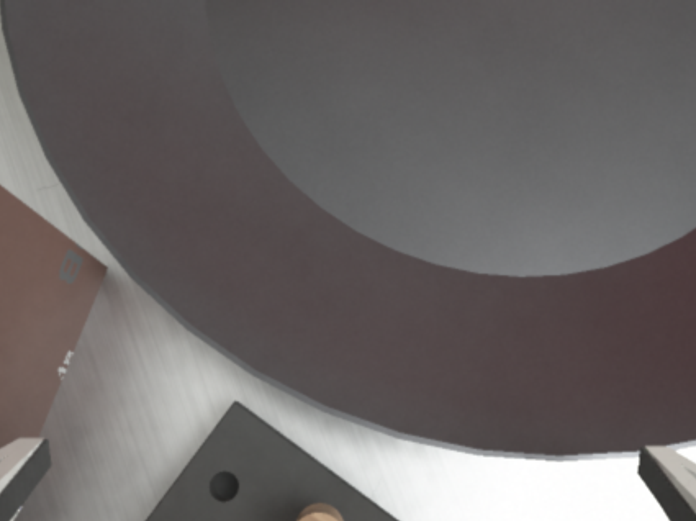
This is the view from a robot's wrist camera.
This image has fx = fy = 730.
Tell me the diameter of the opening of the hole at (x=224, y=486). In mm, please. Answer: 7 millimetres.
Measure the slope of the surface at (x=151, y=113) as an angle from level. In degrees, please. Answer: 28 degrees.
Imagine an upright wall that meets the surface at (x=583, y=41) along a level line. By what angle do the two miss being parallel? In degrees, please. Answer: 90 degrees.
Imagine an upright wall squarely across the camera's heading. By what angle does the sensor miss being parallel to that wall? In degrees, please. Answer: 76 degrees.
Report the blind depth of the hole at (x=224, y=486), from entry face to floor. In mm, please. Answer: 8 millimetres.
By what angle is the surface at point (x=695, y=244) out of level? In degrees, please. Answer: 26 degrees.
